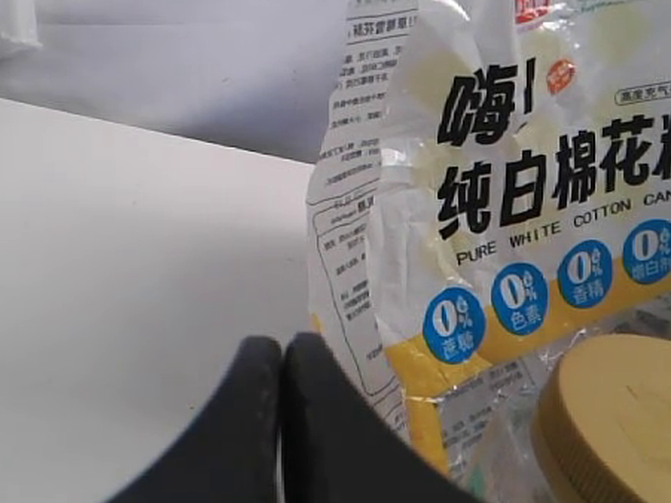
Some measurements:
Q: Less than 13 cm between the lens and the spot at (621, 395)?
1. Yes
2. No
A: 2.
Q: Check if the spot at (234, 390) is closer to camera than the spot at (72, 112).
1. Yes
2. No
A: 1.
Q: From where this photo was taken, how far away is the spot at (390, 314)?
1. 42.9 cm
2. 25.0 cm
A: 2.
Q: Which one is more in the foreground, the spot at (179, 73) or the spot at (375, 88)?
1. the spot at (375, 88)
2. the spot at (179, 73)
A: 1.
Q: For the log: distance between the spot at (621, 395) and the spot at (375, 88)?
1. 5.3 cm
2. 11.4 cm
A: 2.
